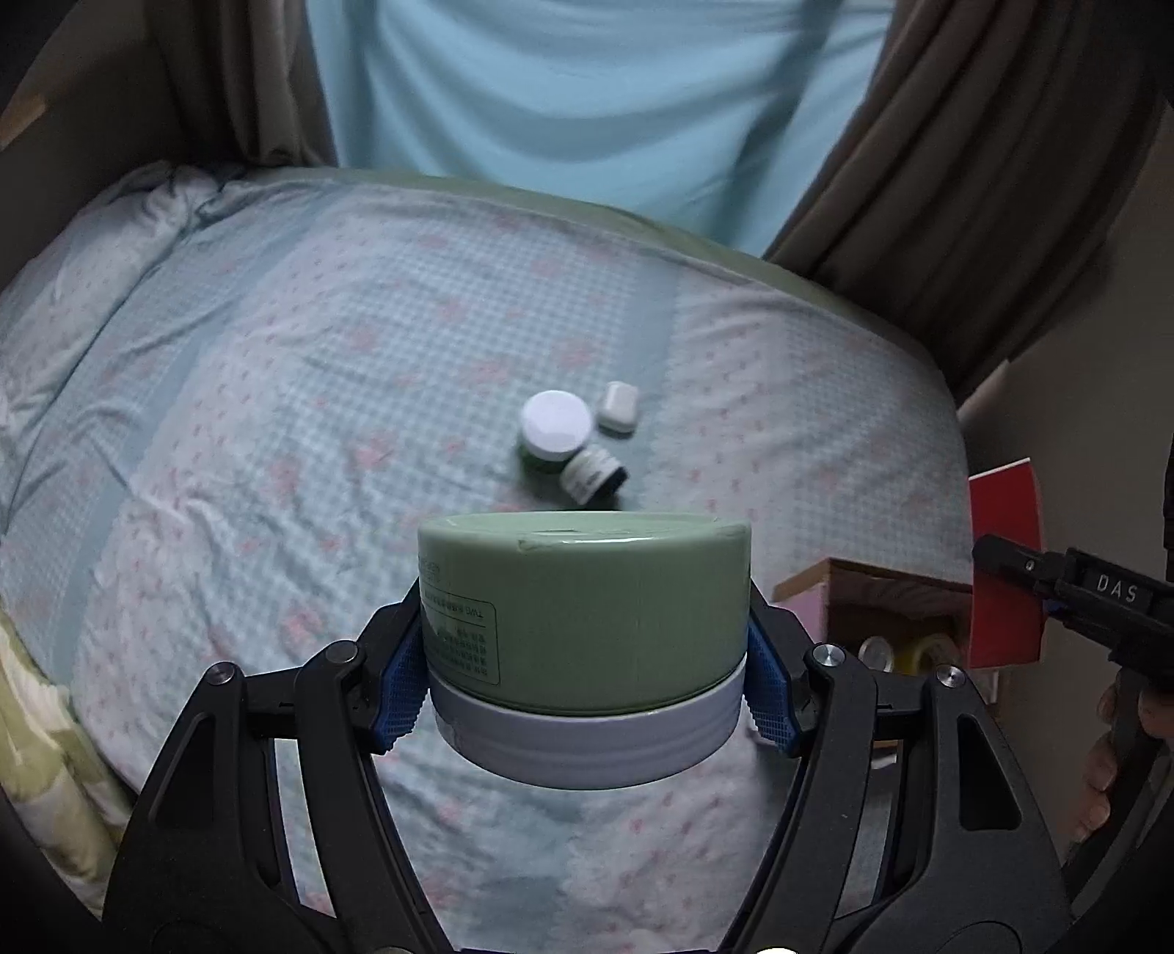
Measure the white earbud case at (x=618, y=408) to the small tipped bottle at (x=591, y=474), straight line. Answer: 10.8 centimetres
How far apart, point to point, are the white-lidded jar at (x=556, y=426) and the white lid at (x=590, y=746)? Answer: 37.9 centimetres
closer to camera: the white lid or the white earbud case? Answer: the white lid
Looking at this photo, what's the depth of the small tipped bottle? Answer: 41.6 centimetres
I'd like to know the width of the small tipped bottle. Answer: 5.6 centimetres
